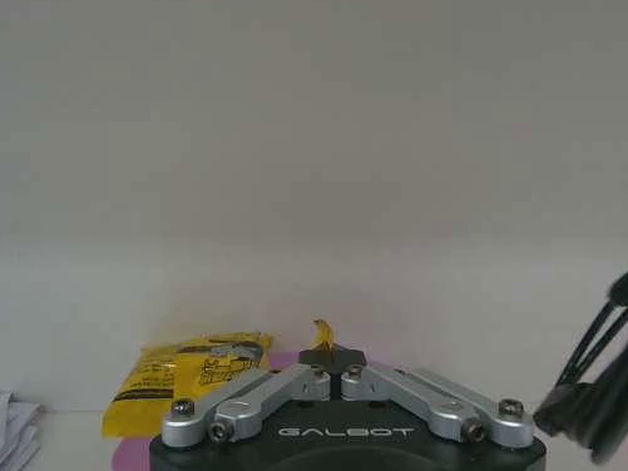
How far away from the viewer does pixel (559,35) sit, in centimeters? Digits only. 38.0
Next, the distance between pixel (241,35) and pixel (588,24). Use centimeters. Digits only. 26.5
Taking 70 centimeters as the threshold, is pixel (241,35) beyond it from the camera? no
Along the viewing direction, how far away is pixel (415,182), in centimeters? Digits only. 40.6
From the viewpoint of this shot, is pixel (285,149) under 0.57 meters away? yes
